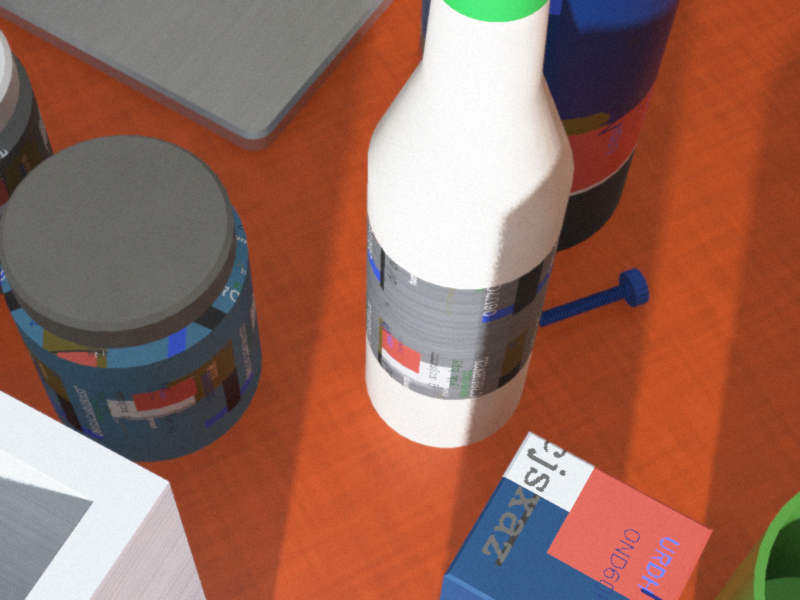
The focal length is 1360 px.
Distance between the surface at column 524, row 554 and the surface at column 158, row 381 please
18.3cm
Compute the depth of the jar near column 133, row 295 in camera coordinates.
41.3cm
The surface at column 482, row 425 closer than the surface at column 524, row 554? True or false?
false
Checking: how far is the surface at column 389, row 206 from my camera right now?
38.4cm
